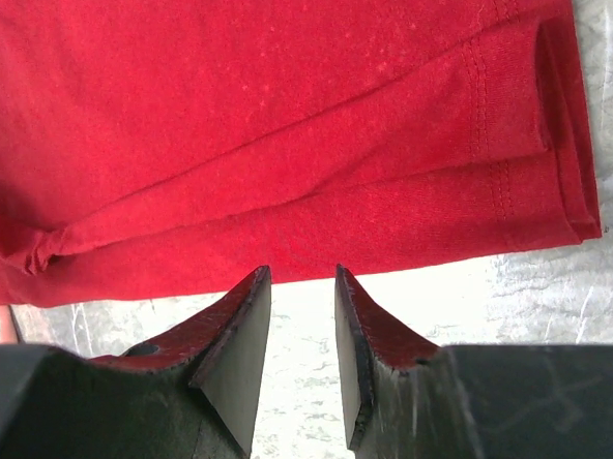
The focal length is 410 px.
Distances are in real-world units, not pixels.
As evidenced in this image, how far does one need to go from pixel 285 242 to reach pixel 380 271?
0.061m

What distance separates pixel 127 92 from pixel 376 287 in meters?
0.217

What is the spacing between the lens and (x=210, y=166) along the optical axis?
10.19 inches

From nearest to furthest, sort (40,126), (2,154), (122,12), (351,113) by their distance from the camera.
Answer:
(351,113), (122,12), (40,126), (2,154)

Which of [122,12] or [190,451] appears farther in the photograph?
[122,12]

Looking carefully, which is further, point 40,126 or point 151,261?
point 40,126

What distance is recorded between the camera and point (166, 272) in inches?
12.32

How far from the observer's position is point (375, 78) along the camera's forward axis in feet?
0.611

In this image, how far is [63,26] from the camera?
302 millimetres

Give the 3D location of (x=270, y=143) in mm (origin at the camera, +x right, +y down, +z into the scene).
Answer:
(-20, -48, 227)

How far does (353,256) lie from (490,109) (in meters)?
0.098

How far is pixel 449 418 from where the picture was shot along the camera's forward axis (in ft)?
0.113

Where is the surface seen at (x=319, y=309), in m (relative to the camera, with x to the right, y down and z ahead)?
(0.008, 0.048, 0.244)

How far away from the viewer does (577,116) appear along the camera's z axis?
0.481 feet

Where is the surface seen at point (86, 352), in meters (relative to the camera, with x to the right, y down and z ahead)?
(-0.239, 0.133, 0.445)

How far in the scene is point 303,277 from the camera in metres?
0.238

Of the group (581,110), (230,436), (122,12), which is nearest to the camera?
(230,436)

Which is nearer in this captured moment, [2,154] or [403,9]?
[403,9]

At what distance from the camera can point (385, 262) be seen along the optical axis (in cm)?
20.8

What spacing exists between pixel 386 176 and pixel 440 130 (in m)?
0.033

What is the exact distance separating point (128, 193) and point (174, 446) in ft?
0.944

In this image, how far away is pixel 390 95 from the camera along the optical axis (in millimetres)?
183

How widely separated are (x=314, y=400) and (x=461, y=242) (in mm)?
151
